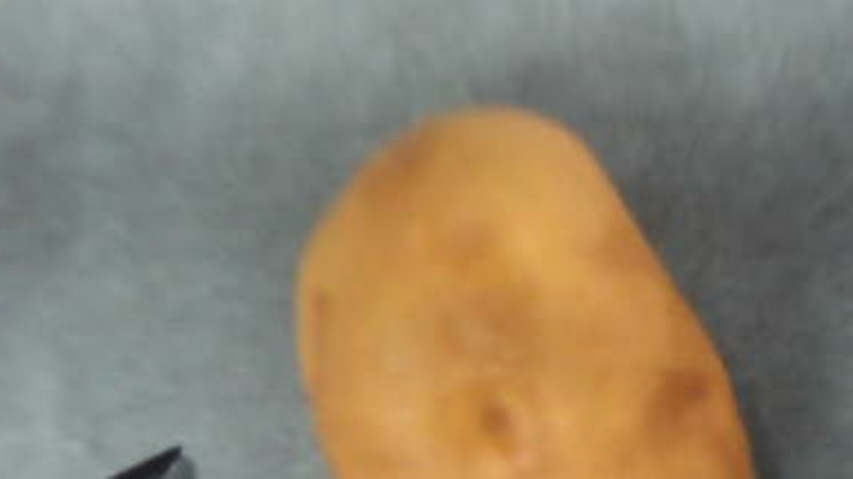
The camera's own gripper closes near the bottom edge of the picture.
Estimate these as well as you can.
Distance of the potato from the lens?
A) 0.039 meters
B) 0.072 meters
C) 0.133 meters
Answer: C)
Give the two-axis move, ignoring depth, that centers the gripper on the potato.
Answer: 0.005 meters left and 0.009 meters up
